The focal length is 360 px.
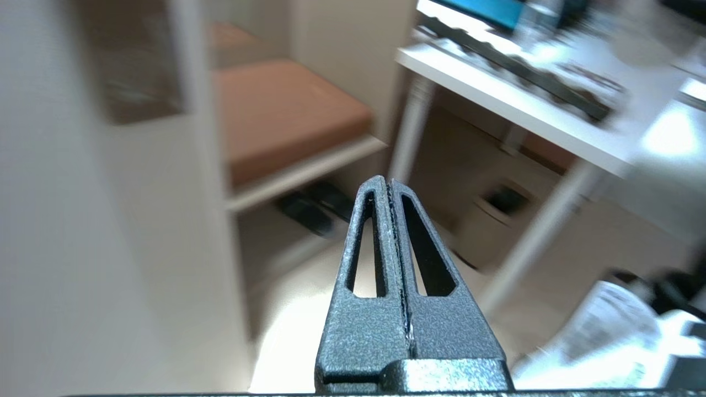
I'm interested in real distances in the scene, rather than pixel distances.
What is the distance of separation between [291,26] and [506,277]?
3.514 ft

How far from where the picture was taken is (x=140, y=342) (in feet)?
1.733

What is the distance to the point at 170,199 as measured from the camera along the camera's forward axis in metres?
0.421

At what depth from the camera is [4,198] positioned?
1.015 feet

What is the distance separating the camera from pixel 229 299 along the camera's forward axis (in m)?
0.608

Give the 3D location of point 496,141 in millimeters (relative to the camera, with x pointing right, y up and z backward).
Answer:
(824, 386, -2050)

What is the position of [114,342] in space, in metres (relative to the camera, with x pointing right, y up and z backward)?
(-0.336, -0.187, -0.495)

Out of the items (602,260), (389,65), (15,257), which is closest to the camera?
(15,257)

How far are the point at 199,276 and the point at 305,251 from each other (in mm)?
700

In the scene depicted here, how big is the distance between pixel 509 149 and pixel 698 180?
1147 mm

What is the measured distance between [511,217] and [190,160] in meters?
1.026

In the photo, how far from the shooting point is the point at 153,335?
0.536 m

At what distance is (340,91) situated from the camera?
3.759ft

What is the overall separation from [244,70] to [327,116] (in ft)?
1.135

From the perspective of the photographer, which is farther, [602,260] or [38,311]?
[602,260]

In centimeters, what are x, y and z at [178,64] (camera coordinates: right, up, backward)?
(-16.2, 13.4, -32.6)

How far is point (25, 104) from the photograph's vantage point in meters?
0.282

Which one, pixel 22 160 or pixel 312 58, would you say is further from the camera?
pixel 312 58

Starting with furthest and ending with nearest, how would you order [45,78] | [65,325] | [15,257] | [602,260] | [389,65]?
[602,260] → [389,65] → [65,325] → [15,257] → [45,78]

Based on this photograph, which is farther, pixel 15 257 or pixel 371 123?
pixel 371 123

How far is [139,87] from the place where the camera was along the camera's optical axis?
12.32 inches

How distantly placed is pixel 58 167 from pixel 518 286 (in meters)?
1.373

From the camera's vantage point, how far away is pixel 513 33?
3.617 ft
